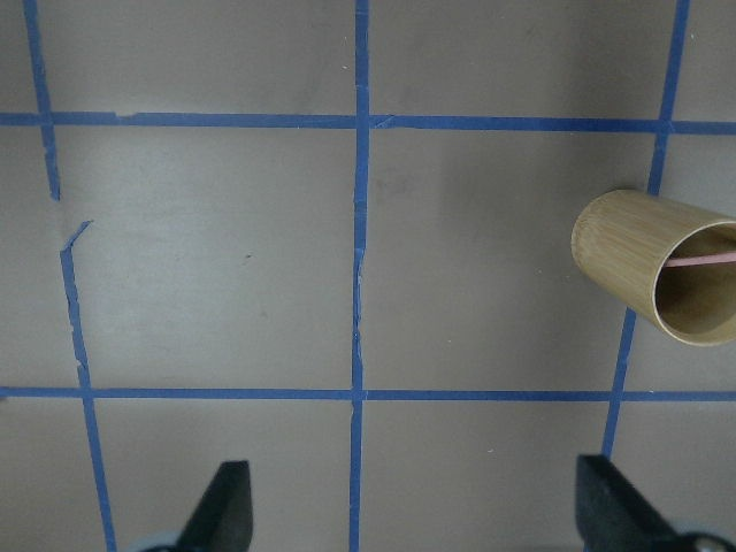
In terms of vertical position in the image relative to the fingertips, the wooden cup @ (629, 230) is further up.
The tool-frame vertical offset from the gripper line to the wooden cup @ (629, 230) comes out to 7 cm up.
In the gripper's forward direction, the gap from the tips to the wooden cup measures 21 cm.
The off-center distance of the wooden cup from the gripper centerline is 16 cm to the right.
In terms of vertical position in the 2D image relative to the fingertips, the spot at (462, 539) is further down.
